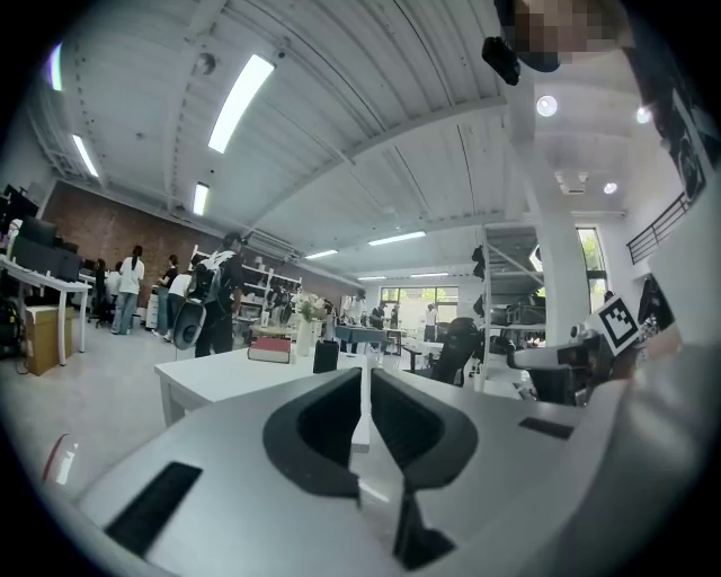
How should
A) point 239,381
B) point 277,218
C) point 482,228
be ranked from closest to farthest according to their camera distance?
point 239,381
point 482,228
point 277,218

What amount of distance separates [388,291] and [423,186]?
3372mm

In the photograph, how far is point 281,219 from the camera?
342.4cm

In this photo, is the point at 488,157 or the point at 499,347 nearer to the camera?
the point at 488,157

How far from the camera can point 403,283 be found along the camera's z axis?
512.6 centimetres

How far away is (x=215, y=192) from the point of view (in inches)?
93.51

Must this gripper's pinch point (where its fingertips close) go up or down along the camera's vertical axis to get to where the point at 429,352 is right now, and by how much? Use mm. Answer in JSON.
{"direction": "down", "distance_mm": 962}

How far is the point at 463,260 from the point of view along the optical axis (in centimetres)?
445.5

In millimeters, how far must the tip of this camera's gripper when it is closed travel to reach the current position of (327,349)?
540

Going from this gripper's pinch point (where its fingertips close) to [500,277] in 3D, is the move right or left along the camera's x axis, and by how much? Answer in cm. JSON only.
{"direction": "right", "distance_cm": 117.0}

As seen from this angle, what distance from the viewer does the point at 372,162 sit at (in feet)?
6.29

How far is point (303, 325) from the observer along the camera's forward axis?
32.57 inches

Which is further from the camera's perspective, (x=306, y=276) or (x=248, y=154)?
(x=306, y=276)

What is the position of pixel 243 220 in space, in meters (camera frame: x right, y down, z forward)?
(-2.849, -1.619, 3.449)

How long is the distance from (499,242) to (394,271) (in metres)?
3.67

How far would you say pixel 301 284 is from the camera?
497.6 cm

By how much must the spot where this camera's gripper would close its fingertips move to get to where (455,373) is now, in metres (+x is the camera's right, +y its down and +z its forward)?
(0.835, 0.727, 1.221)

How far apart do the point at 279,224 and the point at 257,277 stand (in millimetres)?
1559

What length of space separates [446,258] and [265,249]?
17.297 ft

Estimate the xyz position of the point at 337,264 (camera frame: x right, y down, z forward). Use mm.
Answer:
(-813, -757, 5443)

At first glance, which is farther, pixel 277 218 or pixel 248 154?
pixel 277 218

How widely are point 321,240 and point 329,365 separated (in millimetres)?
4254

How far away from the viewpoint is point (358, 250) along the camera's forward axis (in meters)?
4.60

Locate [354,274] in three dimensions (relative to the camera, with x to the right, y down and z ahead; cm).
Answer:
(-25.8, -41.6, 533.5)

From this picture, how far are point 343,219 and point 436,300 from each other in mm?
3598

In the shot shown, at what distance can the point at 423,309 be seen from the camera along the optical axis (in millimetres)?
4862

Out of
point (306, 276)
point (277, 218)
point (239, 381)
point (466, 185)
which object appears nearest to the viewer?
point (239, 381)
